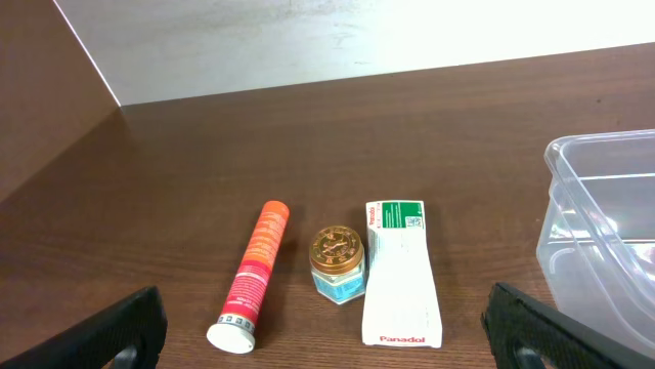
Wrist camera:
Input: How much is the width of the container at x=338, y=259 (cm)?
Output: Approx. 3.9 centimetres.
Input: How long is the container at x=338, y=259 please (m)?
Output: Approx. 0.061 metres.
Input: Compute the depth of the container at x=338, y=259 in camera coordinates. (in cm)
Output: Approx. 23.7 centimetres.
